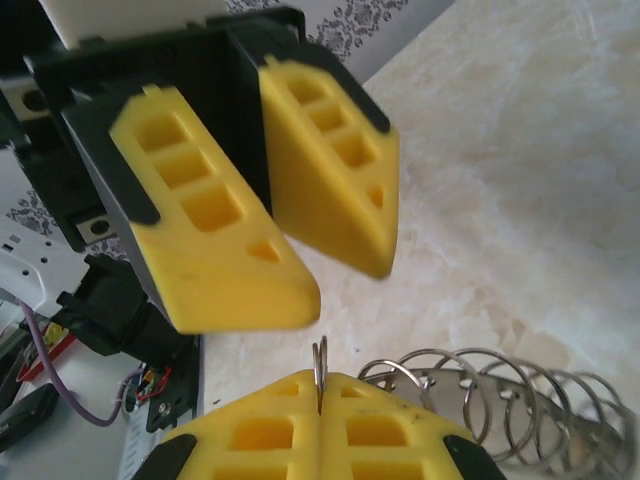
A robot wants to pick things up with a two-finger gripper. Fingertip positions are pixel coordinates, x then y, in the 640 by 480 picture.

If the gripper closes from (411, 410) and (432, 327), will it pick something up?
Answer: Yes

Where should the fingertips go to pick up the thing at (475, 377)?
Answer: [[426, 420], [462, 328]]

